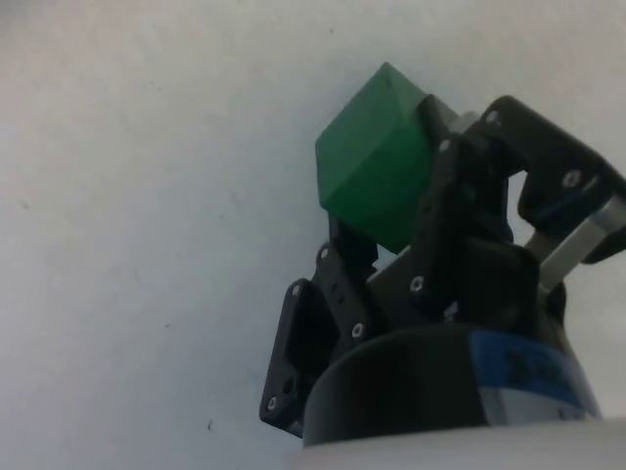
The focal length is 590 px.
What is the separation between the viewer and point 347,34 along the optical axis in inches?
12.16

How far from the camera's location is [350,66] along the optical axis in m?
0.319

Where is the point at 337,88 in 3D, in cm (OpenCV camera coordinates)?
(1.3, -8.6, 32.8)

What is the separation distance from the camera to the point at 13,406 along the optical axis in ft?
1.679

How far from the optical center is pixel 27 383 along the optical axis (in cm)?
49.2

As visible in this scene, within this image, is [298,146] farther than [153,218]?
No

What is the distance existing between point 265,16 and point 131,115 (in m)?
0.097

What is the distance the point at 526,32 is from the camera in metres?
0.307

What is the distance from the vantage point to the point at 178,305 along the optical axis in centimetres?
43.5

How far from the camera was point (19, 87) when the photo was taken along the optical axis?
33.0cm

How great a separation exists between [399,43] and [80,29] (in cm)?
16.5

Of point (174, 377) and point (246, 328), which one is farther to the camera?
point (174, 377)

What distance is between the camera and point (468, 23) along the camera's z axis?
304mm

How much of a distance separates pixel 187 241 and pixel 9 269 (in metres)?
0.129

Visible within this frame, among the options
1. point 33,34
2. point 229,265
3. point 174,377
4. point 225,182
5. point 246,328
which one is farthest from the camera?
point 174,377

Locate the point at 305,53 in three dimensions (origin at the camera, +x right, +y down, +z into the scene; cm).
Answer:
(-0.5, -10.1, 31.5)

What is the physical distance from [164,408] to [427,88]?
1.139 feet

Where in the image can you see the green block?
[377, 166]
